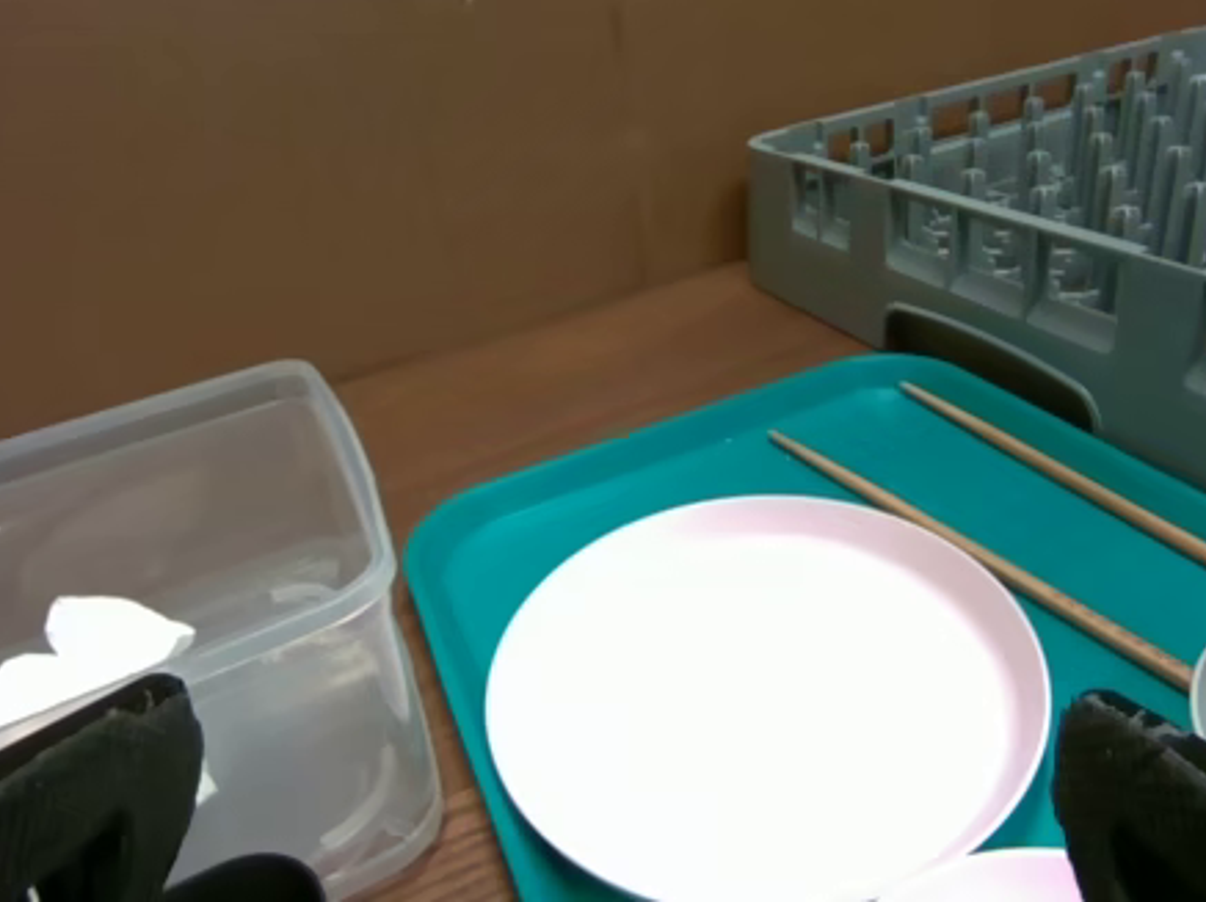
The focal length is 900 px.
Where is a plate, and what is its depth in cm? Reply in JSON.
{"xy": [768, 713], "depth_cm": 30.6}
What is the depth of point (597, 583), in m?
0.360
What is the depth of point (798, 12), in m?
0.644
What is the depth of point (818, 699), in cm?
30.9
